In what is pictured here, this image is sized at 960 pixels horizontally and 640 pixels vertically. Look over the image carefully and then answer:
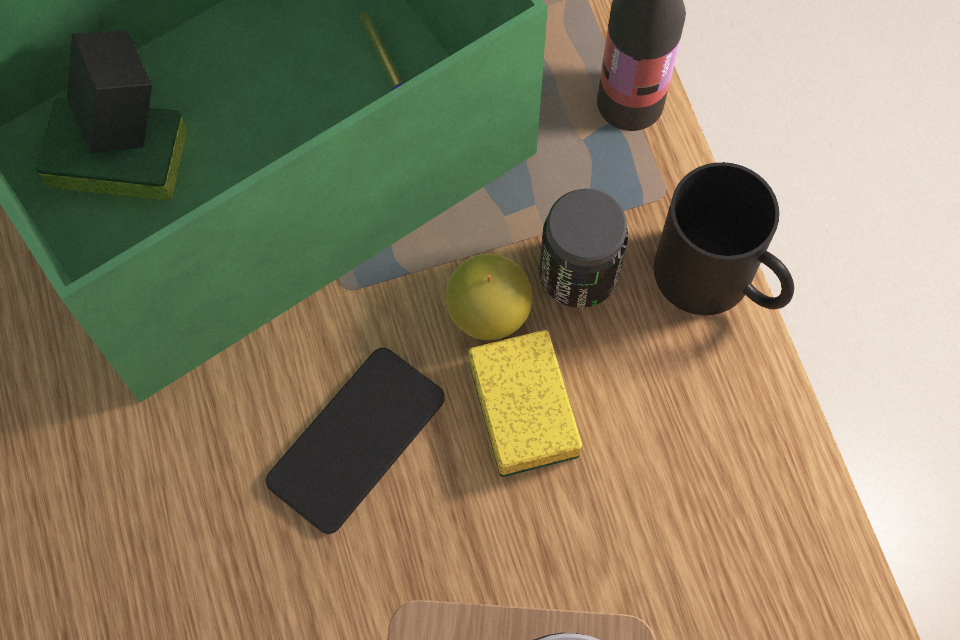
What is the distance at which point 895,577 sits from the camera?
169.1cm

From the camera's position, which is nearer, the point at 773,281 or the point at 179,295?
the point at 179,295

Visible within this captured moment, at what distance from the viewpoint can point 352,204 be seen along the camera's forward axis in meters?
1.043

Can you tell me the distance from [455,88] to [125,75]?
288 mm

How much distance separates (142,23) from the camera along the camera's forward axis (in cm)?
119.4

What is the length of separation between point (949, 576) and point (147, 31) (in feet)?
3.830

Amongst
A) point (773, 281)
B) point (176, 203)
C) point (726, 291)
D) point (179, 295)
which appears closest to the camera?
point (179, 295)

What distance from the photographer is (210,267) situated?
0.984 m

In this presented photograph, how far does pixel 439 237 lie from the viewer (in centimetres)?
115.2

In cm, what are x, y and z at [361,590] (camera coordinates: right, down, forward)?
(-9.2, 21.0, 104.2)

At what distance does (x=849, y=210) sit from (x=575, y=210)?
94.0cm

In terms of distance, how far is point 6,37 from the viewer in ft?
3.622

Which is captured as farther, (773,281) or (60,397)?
(773,281)

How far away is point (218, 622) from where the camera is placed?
1.033 meters

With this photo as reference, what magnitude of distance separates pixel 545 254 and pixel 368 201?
147 millimetres

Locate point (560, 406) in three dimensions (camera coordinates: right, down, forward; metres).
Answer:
(0.064, 0.068, 1.064)

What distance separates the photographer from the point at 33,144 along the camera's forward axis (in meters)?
1.183
